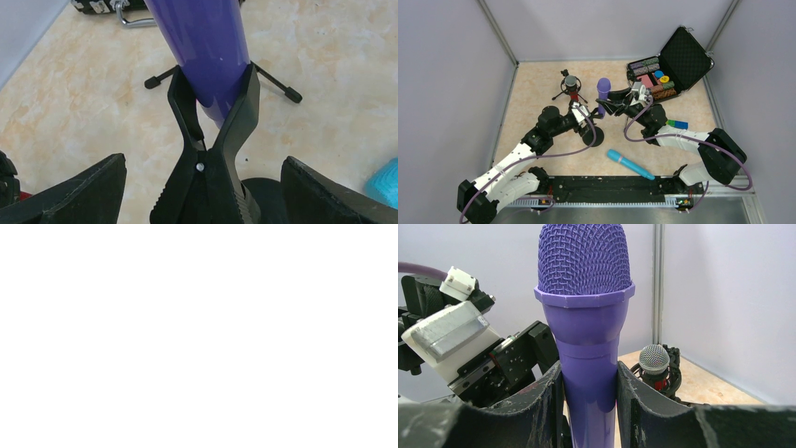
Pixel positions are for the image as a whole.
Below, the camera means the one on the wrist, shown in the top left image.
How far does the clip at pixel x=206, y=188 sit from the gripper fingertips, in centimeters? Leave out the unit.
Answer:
2.4
